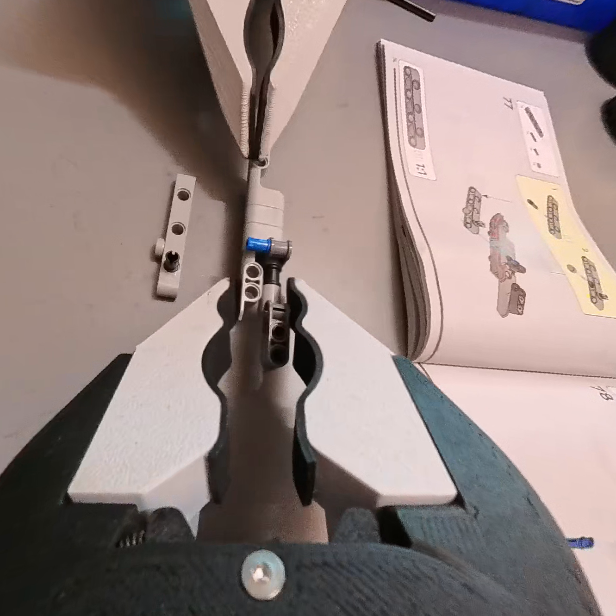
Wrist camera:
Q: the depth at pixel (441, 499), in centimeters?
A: 6.6cm.
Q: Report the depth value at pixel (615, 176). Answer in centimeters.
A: I'd estimate 28.2cm.
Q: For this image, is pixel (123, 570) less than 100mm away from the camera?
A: yes
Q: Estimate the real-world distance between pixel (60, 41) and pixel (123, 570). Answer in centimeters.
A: Just about 21.1cm.
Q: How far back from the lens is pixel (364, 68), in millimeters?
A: Its depth is about 227mm.
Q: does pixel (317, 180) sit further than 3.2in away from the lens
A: yes
